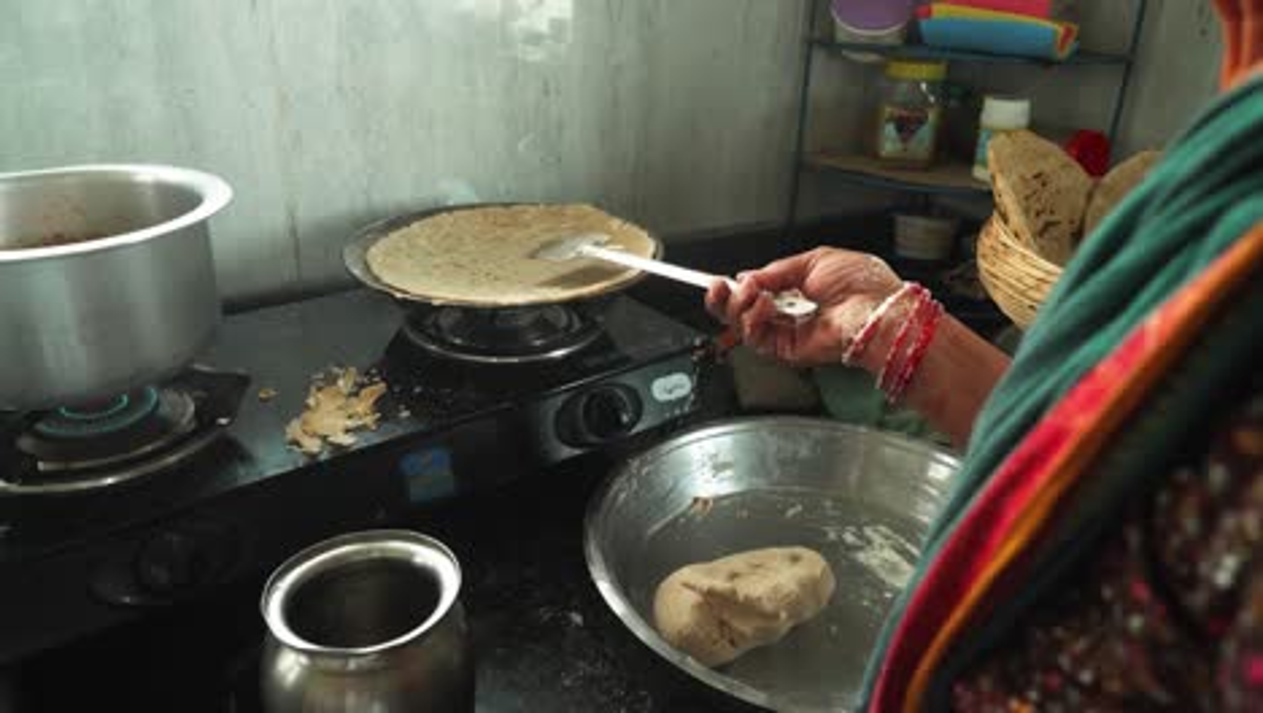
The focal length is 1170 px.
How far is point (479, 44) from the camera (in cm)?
105.9
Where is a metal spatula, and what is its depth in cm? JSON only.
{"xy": [659, 268], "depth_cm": 88.9}
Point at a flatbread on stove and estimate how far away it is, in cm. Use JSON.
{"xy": [503, 255], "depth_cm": 96.6}
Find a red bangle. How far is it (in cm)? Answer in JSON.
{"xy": [900, 341], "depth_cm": 81.5}
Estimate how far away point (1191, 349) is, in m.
0.47
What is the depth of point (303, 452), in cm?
78.1
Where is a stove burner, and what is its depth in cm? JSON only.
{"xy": [503, 333], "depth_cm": 93.2}
